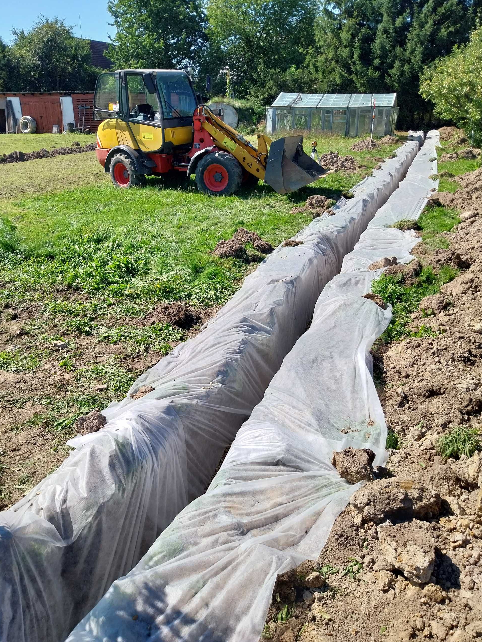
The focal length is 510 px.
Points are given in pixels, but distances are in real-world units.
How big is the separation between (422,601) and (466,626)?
0.20 meters

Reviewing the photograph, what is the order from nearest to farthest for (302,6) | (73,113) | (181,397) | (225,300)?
(181,397), (225,300), (73,113), (302,6)

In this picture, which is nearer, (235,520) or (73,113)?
(235,520)

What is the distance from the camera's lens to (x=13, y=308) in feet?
20.7

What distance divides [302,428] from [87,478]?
1.41m

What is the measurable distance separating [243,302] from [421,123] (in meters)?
32.3

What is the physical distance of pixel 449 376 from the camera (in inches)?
157

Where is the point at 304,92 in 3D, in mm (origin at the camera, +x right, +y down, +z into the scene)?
(4402, -15819, 35075)

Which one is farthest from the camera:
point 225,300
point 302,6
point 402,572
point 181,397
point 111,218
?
point 302,6

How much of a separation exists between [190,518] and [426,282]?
14.3 feet

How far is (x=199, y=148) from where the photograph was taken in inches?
440

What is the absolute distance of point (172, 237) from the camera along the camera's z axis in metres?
8.60

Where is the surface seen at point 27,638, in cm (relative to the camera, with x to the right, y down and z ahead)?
(-105, 157, 252)

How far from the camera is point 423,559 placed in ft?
7.65

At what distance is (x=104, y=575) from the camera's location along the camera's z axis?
292 centimetres

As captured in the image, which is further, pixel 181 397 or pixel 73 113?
pixel 73 113

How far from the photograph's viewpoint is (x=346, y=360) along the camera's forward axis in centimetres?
428

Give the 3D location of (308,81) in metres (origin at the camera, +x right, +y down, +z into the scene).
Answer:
(4.64, -16.41, 34.66)

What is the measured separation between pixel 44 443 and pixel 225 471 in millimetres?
1732

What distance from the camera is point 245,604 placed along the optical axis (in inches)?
88.9

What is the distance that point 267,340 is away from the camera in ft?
15.6

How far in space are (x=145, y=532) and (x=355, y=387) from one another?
6.13 feet

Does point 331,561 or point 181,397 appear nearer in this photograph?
point 331,561
